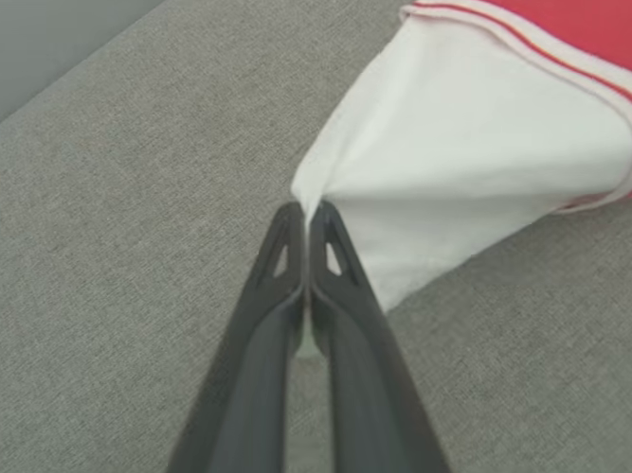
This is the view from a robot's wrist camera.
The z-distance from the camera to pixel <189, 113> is 24.6 cm.
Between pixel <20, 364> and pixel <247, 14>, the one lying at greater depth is pixel <247, 14>.
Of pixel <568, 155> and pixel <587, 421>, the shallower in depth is pixel <568, 155>.
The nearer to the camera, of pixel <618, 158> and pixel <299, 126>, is pixel <618, 158>.
